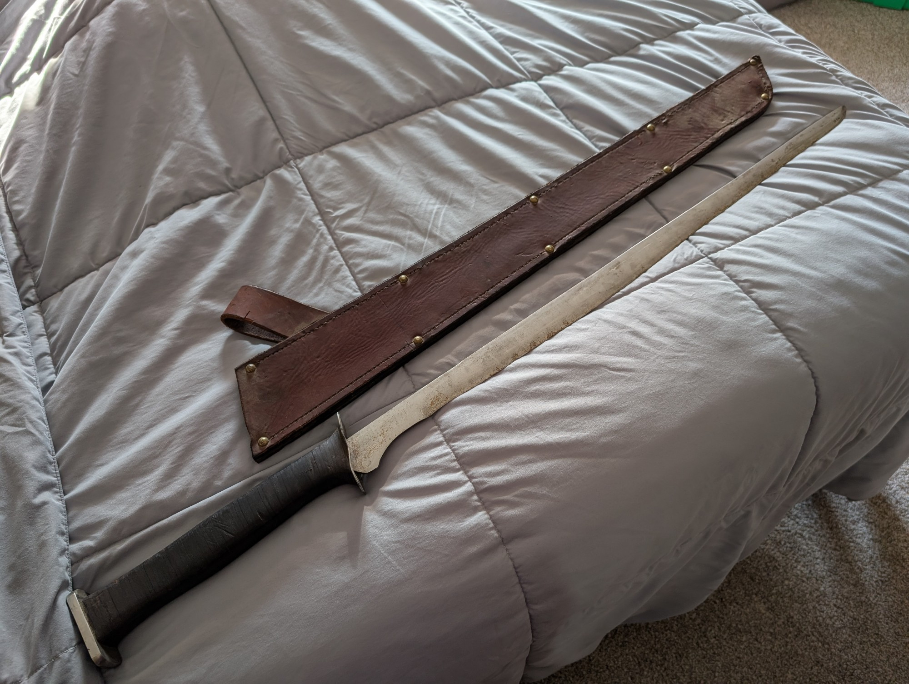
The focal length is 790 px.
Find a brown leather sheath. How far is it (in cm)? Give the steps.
Position in the image: (471, 267)
Opposite edges: (243, 412), (766, 80)
Size in pixels = √((766 - 243)² + (412 - 80)²) = 619 px
Physical size ≈ 48.6 cm
Distance from the camera = focal length × physical size / size in pixels = 790 × 48.6 / 619 = 62.0 cm
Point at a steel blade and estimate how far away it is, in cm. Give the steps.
Position in the image: (569, 304)
Opposite edges: (351, 456), (841, 115)
Size in pixels = √((841 - 351)² + (456 - 115)²) = 597 px
Physical size ≈ 44.7 cm
Distance from the camera = focal length × physical size / size in pixels = 790 × 44.7 / 597 = 59.2 cm
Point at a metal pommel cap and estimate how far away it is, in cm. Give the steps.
Position in the image: (88, 633)
Opposite edges: (69, 594), (110, 666)
Size in pixels = √((110 - 69)² + (666 - 594)²) = 83 px
Physical size ≈ 5.0 cm
Distance from the camera = focal length × physical size / size in pixels = 790 × 5.0 / 83 = 47.6 cm
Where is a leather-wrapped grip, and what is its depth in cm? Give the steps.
Position in the image: (214, 542)
Opposite edges: (92, 626), (345, 449)
Size in pixels = √((345 - 92)² + (626 - 449)²) = 309 px
Physical size ≈ 19.6 cm
Distance from the camera = focal length × physical size / size in pixels = 790 × 19.6 / 309 = 50.1 cm
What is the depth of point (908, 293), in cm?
59.3
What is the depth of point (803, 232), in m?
0.613
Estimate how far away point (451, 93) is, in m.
0.714
